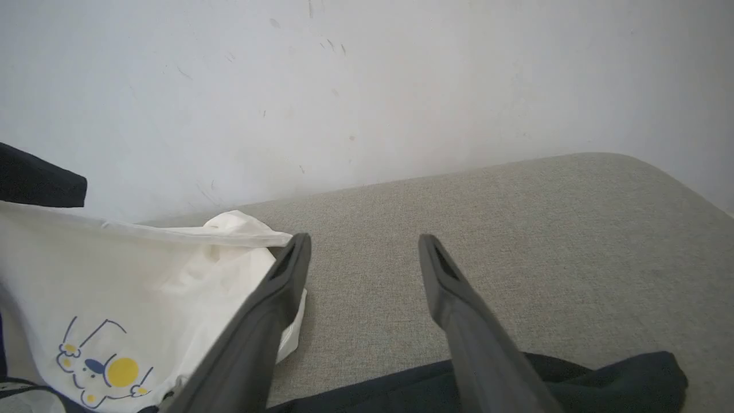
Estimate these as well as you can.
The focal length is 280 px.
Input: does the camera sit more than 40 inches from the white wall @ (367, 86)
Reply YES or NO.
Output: NO
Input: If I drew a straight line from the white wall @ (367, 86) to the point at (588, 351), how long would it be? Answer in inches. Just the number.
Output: 18
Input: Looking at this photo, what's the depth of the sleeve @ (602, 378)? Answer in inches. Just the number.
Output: 7
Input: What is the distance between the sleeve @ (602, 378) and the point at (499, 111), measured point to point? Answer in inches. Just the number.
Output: 17
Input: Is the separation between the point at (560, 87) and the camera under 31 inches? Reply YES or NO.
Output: YES
